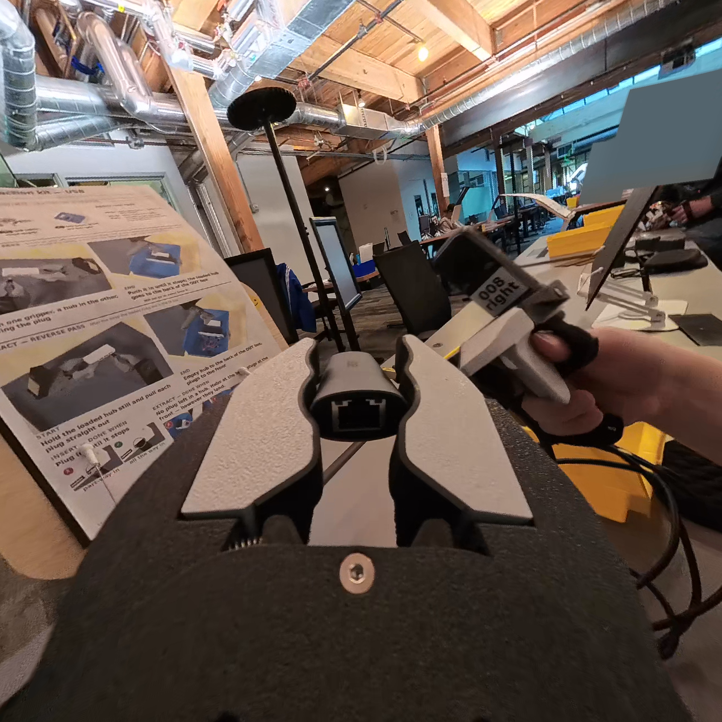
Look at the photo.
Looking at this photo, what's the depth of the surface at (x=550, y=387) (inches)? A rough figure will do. 7 in
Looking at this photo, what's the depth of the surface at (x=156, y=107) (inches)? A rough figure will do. 97 in
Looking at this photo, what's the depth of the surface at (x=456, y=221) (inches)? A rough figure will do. 173 in
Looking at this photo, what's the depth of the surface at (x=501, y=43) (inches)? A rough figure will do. 183 in
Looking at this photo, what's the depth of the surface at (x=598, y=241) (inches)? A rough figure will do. 64 in
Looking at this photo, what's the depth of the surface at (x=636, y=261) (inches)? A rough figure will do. 49 in
